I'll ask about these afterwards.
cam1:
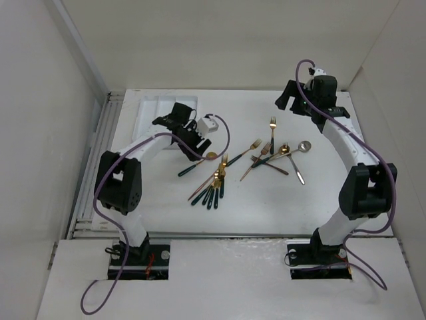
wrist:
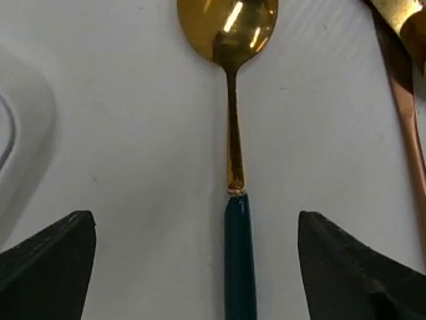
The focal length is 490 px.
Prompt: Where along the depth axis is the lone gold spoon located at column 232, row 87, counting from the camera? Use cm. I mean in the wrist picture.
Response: 20.5

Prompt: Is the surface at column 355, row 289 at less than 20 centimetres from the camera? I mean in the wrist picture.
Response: yes

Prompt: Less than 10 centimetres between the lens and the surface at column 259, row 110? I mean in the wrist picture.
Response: no

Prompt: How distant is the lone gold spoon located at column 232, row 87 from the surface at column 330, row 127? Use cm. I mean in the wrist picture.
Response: 4.7

